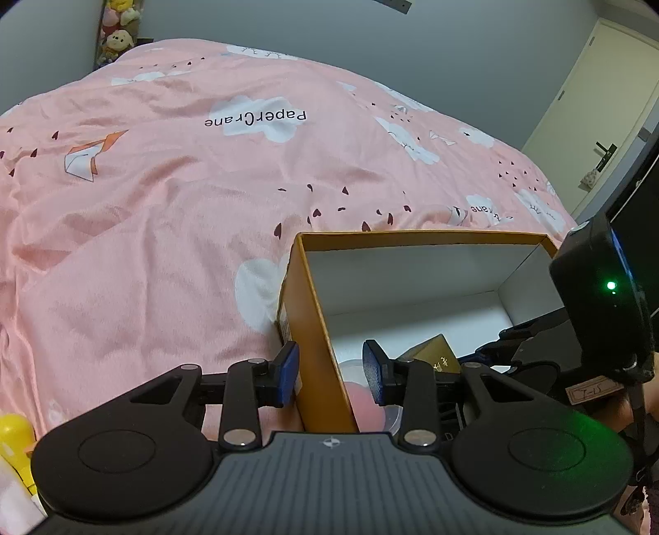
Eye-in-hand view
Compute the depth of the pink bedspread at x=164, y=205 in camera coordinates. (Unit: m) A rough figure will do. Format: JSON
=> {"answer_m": 0.26}
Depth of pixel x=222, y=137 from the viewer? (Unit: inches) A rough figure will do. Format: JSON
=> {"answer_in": 16}
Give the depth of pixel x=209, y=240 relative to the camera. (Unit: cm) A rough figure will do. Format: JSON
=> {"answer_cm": 25}
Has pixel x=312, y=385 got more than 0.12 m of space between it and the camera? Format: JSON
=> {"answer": true}
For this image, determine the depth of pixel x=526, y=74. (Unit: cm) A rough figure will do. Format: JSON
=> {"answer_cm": 160}
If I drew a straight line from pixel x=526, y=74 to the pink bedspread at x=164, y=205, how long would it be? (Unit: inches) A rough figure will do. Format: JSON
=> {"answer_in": 101}
